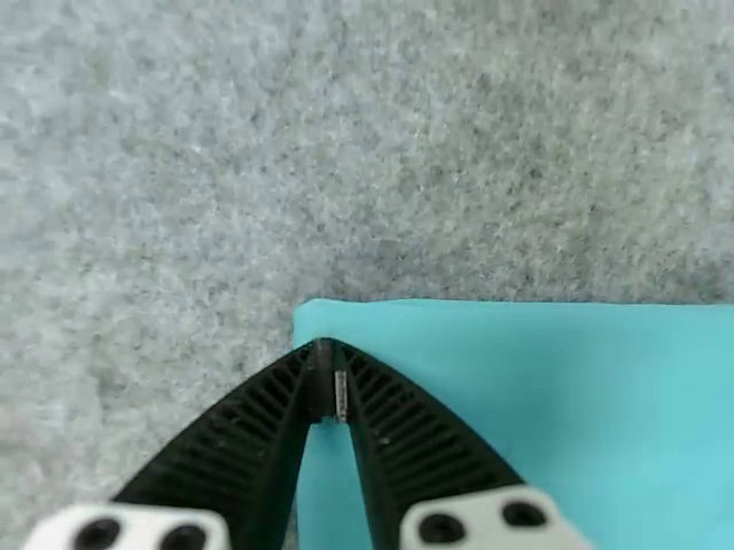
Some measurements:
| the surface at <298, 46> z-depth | 11.8 centimeters |
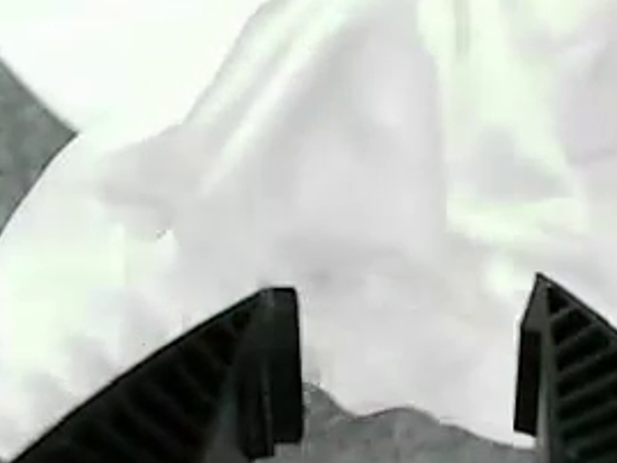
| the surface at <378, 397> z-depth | 23.2 centimeters |
